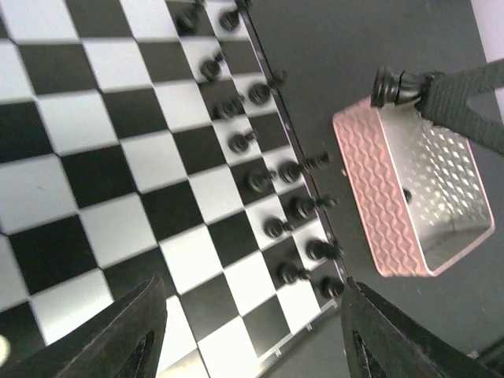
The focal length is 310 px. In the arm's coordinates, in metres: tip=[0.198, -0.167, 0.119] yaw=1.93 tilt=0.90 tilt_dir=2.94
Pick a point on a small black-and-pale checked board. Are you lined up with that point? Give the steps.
Small black-and-pale checked board: pixel (123, 188)
Where the gripper would land if lowered straight down: (159, 289)
Offset right in the picture ≈ -0.026 m
Offset up in the picture ≈ 0.055 m
Picture right, in the arm's axes = (cos(yaw), sin(yaw)) = (cos(1.93), sin(1.93)) = (-0.352, 0.936)
Picture up, in the arm's axes = (-sin(yaw), cos(yaw)) = (-0.936, -0.352)
Move = offset right · picture right + offset up · picture up = -0.026 · (-0.352, 0.936) + 0.055 · (-0.936, -0.352) = (-0.042, -0.044) m
Target = tip + move = (0.198, -0.167) + (-0.042, -0.044) = (0.156, -0.211) m
Distance to move = √((-0.042)² + (-0.044)²) = 0.061 m
Lined up (within 0.02 m)? 0.061 ≥ 0.02, so no
